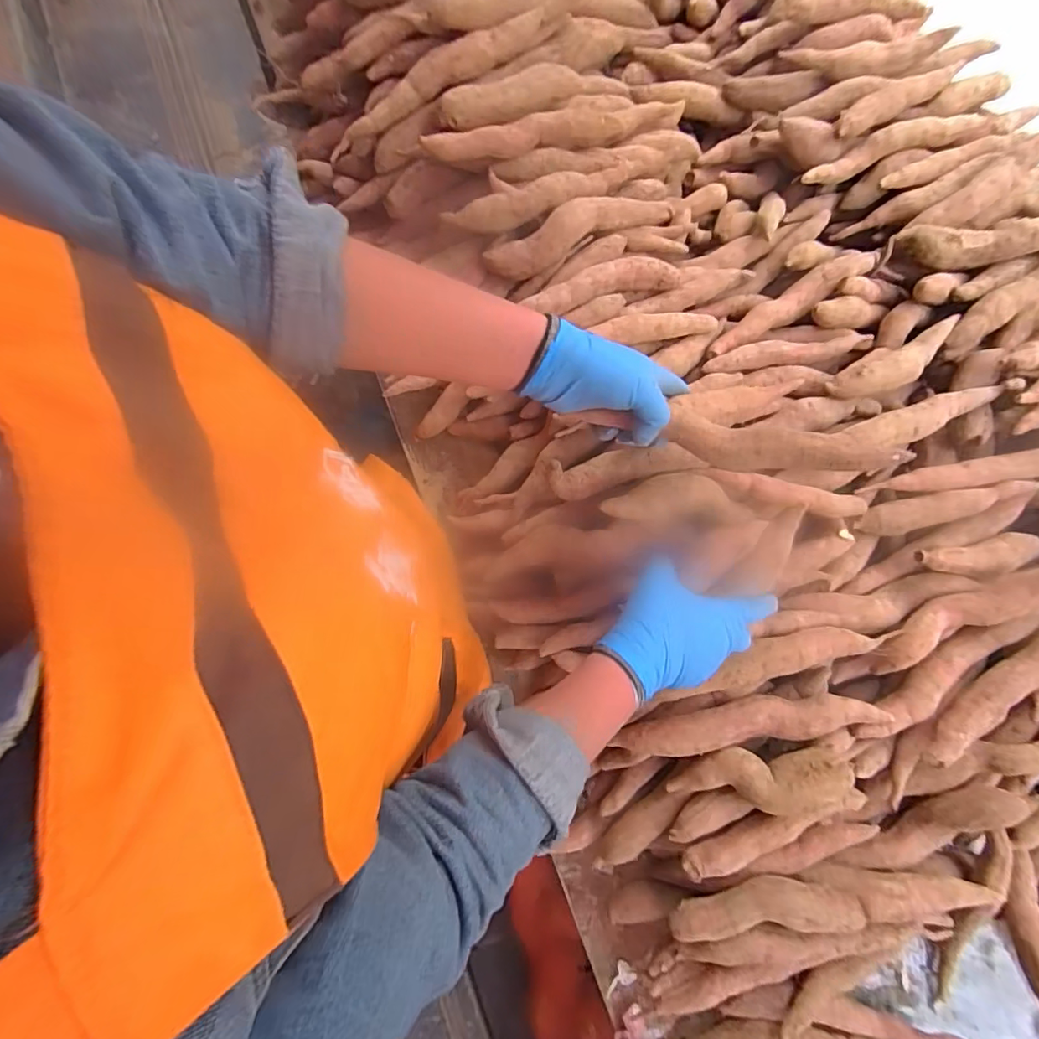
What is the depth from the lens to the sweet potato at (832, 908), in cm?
48.1
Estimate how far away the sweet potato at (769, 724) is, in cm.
49.1
